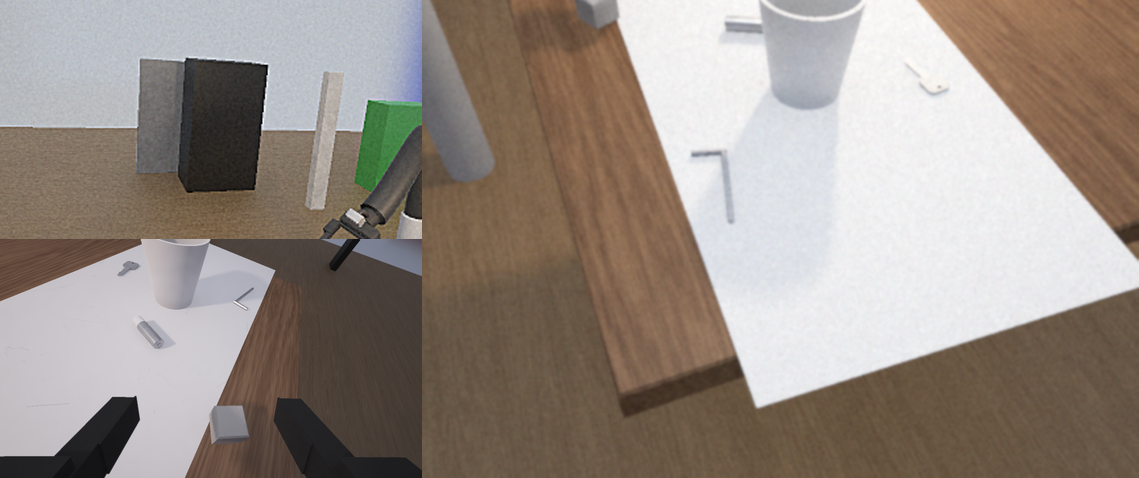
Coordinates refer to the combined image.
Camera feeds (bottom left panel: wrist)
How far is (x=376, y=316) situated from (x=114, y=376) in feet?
8.483

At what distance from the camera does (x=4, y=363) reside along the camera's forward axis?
158 mm

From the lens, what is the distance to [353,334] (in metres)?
1.507

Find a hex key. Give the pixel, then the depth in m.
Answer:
[241,297], 0.302 m

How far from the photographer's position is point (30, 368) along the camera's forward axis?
160mm

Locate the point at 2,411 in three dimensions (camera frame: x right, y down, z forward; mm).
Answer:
(-170, 43, 136)

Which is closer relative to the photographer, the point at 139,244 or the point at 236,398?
the point at 236,398

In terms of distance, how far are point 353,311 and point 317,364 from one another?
111.2cm

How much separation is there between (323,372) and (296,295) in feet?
3.311

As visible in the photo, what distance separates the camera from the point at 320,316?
1579mm

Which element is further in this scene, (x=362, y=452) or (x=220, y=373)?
(x=362, y=452)

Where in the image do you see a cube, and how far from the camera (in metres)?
(228, 424), 0.138 metres

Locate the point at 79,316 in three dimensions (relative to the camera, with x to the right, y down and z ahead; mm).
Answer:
(-165, -53, 209)

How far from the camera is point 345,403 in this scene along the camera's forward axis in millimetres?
1023

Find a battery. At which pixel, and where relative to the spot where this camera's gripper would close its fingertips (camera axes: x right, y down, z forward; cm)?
(148, 332), offset (-7.3, -6.0, 10.1)

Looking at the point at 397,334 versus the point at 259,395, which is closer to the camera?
the point at 259,395

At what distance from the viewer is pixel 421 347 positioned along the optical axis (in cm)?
162.5

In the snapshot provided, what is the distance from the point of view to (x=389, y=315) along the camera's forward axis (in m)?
1.914

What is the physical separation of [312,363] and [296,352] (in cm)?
109.5

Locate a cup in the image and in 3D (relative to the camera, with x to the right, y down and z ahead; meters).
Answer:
(174,268), at (-0.043, -0.105, 0.196)

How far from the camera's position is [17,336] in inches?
6.94
